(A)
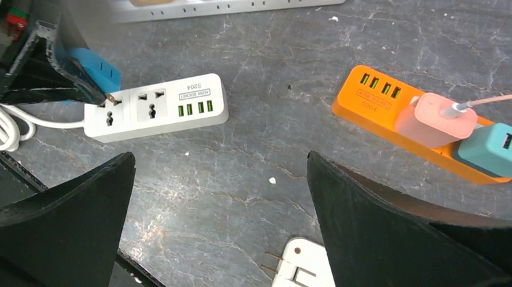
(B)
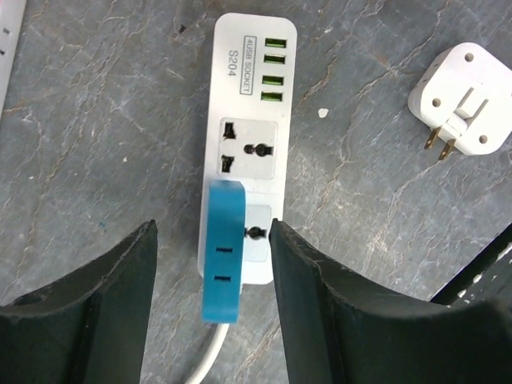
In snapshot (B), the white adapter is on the right.
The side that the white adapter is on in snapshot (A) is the left.
